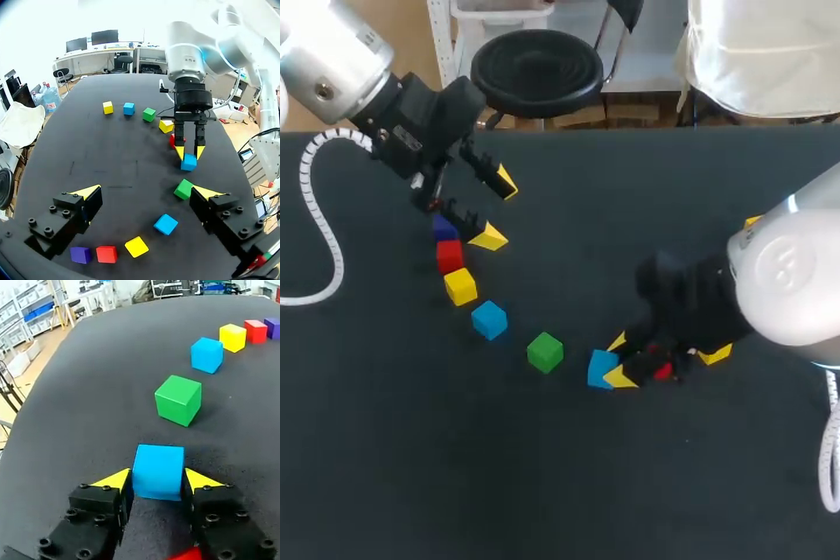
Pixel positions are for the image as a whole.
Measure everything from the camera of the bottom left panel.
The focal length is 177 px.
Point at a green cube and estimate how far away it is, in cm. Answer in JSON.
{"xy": [179, 400], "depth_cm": 13.8}
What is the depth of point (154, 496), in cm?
10.2
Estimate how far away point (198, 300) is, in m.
0.44
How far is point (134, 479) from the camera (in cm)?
9.6
